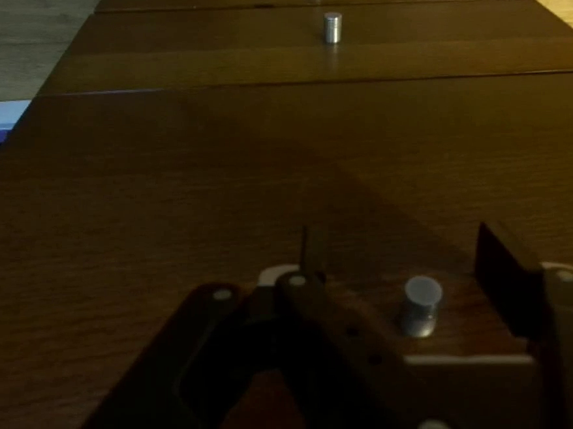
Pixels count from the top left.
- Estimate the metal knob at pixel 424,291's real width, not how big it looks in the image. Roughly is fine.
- 1 cm
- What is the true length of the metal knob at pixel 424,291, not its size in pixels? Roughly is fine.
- 2 cm
